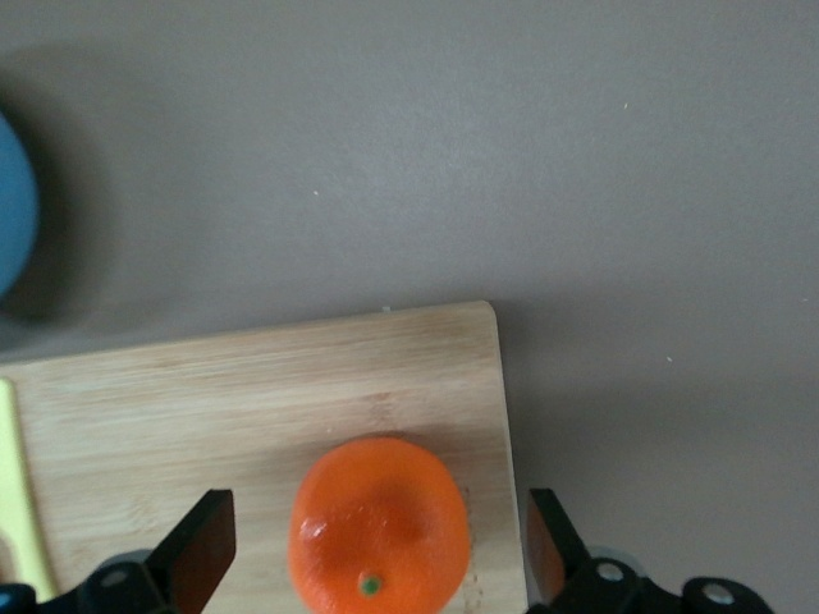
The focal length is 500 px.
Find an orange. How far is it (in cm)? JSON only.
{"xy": [379, 530], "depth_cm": 18.1}
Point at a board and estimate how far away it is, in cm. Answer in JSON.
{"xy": [135, 429], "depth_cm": 23.2}
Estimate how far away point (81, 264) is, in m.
0.236
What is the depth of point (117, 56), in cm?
22.3
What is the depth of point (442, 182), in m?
0.226
